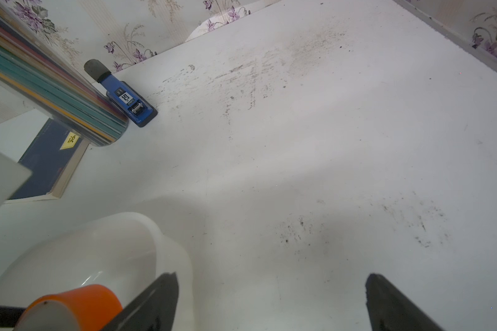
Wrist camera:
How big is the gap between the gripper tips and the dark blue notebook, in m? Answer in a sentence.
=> The dark blue notebook is located 0.443 m from the end effector's fingertips.
